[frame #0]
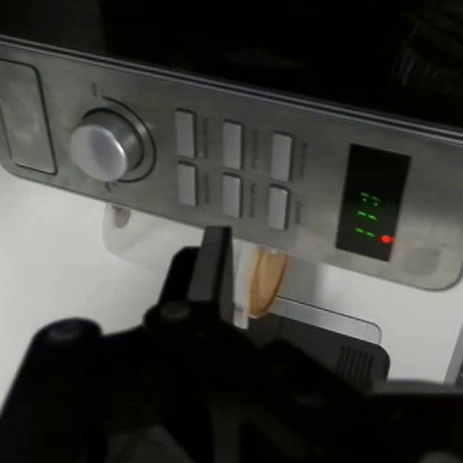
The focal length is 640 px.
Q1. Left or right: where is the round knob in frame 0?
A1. left

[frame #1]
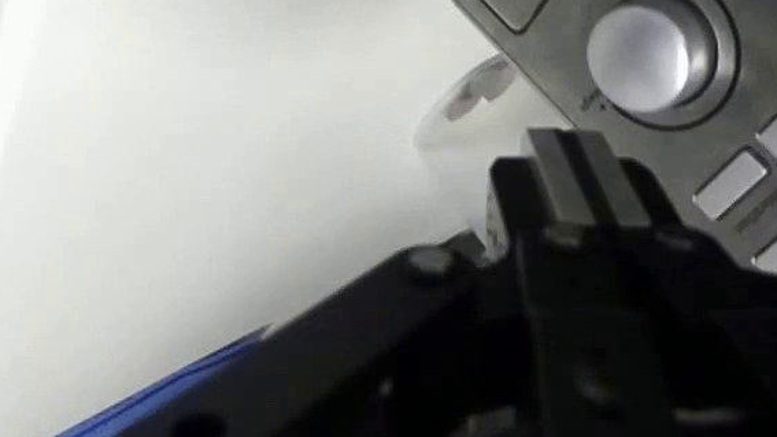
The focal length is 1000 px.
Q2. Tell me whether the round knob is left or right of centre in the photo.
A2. right

